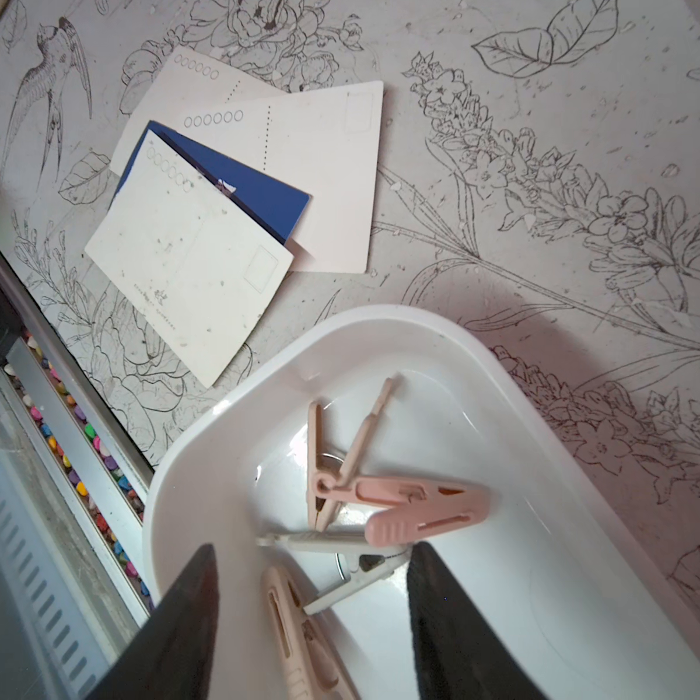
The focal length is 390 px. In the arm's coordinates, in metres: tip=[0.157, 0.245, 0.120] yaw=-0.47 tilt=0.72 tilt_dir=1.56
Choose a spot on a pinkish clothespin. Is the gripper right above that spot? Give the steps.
Pinkish clothespin: at (429, 506)
Spot straight below the gripper: (389, 493)
Gap right in the picture ≈ 0.019 m
Gap up in the picture ≈ -0.003 m
Picture right, in the arm's axes = (cos(yaw), sin(yaw)) = (cos(-0.47), sin(-0.47)) = (0.892, -0.453)
Picture up, in the arm's axes = (-sin(yaw), cos(yaw)) = (0.453, 0.892)
Move = gap right × picture right + gap up × picture up = 0.019 × (0.892, -0.453) + (-0.003) × (0.453, 0.892) = (0.016, -0.011) m
Goal = tip + move = (0.157, 0.245) + (0.016, -0.011) = (0.173, 0.234) m
Length of the move = √(0.016² + (-0.011)²) = 0.019 m
Lined up (within 0.02 m)? 0.019 < 0.02, so yes
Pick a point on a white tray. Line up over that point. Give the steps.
White tray: at (553, 570)
Spot straight below the gripper: (389, 493)
Gap right in the picture ≈ 0.069 m
Gap up in the picture ≈ -0.027 m
Picture right, in the arm's axes = (cos(yaw), sin(yaw)) = (cos(-0.47), sin(-0.47)) = (0.892, -0.453)
Picture up, in the arm's axes = (-sin(yaw), cos(yaw)) = (0.453, 0.892)
Move = gap right × picture right + gap up × picture up = 0.069 × (0.892, -0.453) + (-0.027) × (0.453, 0.892) = (0.049, -0.055) m
Goal = tip + move = (0.157, 0.245) + (0.049, -0.055) = (0.206, 0.190) m
Length of the move = √(0.049² + (-0.055)²) = 0.074 m
Lined up before the move (within 0.02 m)? 0.074 ≥ 0.02, so no
